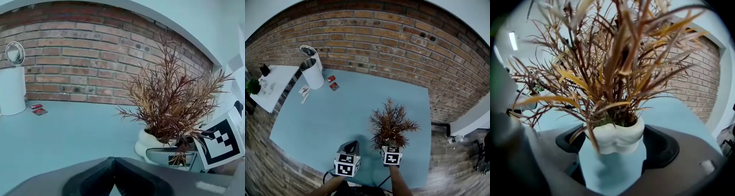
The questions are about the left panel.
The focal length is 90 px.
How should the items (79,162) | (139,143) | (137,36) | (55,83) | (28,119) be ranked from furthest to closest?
(137,36)
(55,83)
(28,119)
(139,143)
(79,162)

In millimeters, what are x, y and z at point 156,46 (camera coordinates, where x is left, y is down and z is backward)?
(-261, -395, -663)

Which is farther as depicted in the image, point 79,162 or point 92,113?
point 92,113

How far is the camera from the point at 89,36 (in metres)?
0.509

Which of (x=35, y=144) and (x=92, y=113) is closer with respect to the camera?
(x=35, y=144)

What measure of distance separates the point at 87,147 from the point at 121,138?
0.395 feet

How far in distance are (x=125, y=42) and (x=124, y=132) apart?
1.861 feet

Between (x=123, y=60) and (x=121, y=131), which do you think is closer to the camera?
(x=121, y=131)

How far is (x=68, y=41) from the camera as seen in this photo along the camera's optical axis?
1.564 ft

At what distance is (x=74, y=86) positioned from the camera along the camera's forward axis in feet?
1.809

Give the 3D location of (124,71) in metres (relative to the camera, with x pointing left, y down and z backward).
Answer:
(-0.018, -0.183, -0.637)

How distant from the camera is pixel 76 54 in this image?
513 millimetres

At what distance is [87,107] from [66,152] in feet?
1.134

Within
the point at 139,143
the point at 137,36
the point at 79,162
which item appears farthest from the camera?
the point at 137,36

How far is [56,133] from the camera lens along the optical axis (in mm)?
240

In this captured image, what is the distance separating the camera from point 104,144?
0.248m

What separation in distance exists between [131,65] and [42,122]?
2.011ft

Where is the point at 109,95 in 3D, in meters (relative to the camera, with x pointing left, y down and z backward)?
(0.089, -0.020, -0.641)

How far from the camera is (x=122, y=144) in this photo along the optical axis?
265 mm

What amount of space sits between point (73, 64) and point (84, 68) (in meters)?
0.074

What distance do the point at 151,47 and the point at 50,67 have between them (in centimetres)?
70.5

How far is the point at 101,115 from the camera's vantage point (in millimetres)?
441

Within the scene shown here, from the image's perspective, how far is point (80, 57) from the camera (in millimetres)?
524
